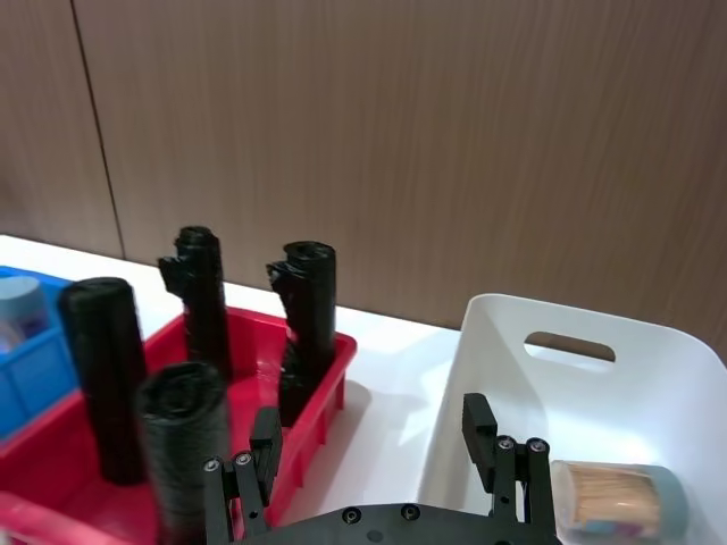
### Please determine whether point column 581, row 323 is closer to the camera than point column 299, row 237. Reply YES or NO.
YES

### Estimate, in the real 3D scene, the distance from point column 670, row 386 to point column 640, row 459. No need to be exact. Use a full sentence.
The estimated distance from point column 640, row 459 to point column 670, row 386 is 69 millimeters.

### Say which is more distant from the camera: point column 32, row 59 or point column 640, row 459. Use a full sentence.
Measured from the camera, the farther of point column 32, row 59 and point column 640, row 459 is point column 32, row 59.

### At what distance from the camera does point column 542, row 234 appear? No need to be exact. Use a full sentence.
Looking through the camera, point column 542, row 234 is about 489 millimeters away.

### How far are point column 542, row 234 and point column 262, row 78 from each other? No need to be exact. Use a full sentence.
Taking depth into account, point column 542, row 234 and point column 262, row 78 are 361 millimeters apart.

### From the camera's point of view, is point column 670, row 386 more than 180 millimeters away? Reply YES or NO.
YES

